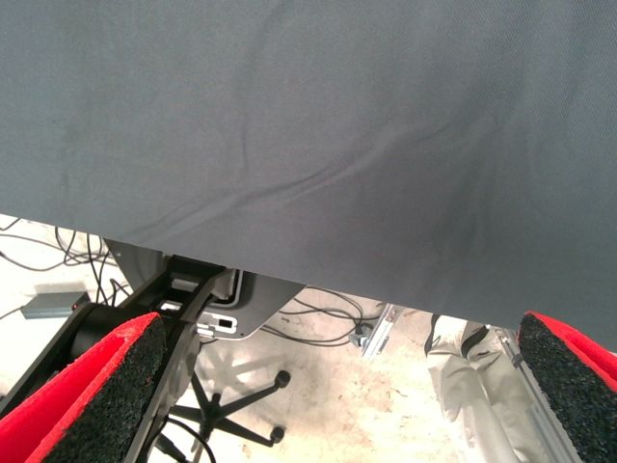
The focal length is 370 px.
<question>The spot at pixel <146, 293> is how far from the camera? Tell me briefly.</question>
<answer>About 0.704 meters.</answer>
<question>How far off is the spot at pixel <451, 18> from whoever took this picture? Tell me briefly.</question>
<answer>Roughly 0.195 meters from the viewpoint.</answer>
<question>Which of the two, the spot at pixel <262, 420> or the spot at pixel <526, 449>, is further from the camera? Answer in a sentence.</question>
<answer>The spot at pixel <262, 420> sits farther back.</answer>
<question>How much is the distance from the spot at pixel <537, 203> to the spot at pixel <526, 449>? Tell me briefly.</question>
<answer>Somewhere around 0.994 meters.</answer>
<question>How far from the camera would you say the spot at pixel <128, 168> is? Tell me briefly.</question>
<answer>Roughly 0.242 meters.</answer>
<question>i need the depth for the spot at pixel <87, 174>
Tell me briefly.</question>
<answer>Roughly 0.244 meters.</answer>
